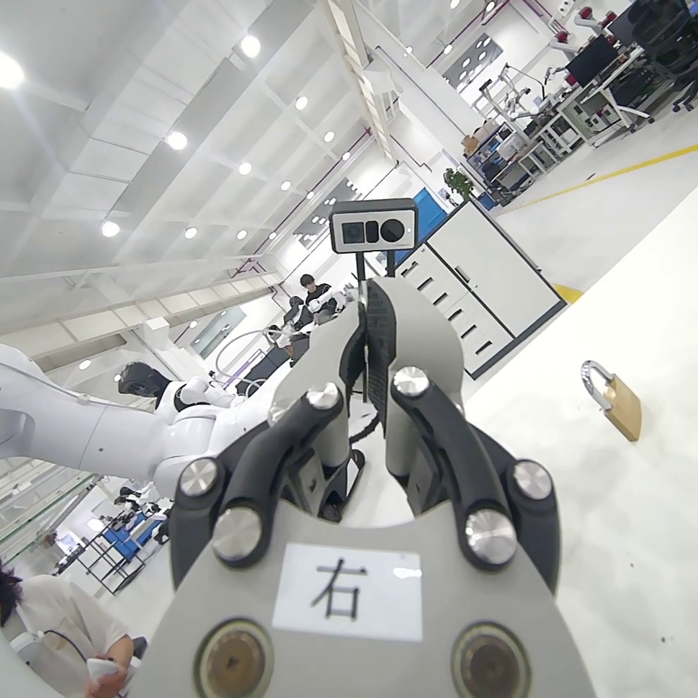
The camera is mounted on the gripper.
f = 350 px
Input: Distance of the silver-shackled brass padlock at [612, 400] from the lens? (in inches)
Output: 10.5 inches
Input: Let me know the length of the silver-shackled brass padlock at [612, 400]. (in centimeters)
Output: 6.4 centimeters
